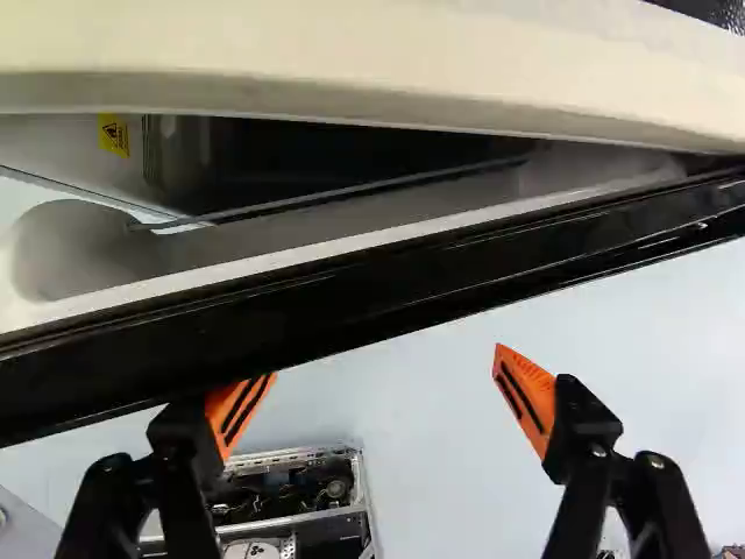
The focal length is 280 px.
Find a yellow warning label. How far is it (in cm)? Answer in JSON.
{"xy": [112, 128], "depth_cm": 19.9}
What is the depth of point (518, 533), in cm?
111.9
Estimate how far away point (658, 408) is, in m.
1.21
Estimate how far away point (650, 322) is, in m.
1.14
